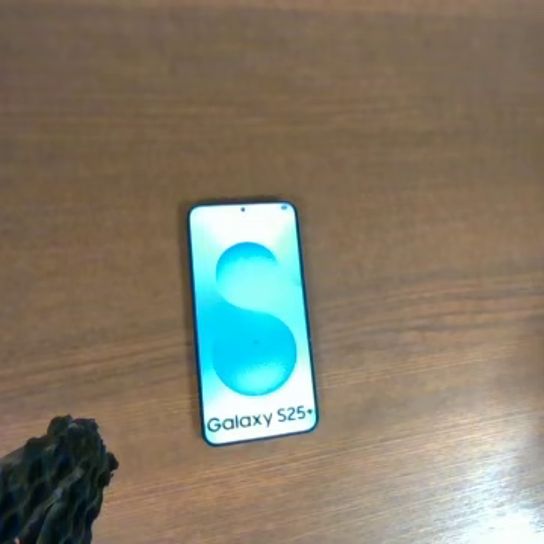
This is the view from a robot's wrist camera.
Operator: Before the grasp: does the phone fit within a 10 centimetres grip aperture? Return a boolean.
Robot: True
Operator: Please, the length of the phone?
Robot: 15.5 centimetres.
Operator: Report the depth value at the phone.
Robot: 32.1 centimetres.
